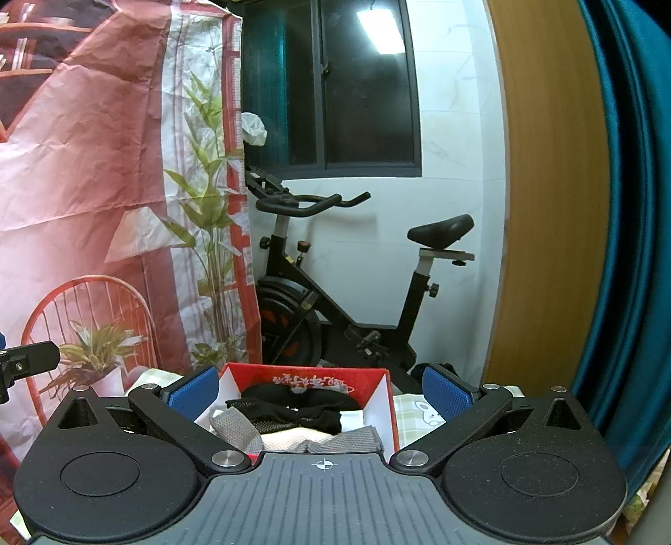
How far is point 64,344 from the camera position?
0.520 m

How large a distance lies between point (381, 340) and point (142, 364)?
87.3 centimetres

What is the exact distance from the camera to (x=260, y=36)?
1430 mm

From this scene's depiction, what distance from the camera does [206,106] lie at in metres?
0.845

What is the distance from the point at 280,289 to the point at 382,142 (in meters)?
0.856

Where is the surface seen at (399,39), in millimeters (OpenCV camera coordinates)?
(393, -1270, 1141)

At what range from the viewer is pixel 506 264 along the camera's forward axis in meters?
0.679

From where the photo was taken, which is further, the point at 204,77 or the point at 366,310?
the point at 366,310

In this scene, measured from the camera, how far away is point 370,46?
1.215 metres

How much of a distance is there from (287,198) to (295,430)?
0.894 m

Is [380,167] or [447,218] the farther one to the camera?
[380,167]

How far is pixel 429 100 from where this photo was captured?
1.110 meters

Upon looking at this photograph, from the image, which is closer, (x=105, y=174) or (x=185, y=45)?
(x=105, y=174)

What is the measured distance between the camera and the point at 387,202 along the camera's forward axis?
132.8 centimetres

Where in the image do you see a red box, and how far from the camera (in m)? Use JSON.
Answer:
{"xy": [382, 403], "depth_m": 0.495}

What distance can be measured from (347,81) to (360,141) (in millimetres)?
340

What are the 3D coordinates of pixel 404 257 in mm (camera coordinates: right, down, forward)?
(378, -165, 1370)

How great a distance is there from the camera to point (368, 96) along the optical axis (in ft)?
4.329
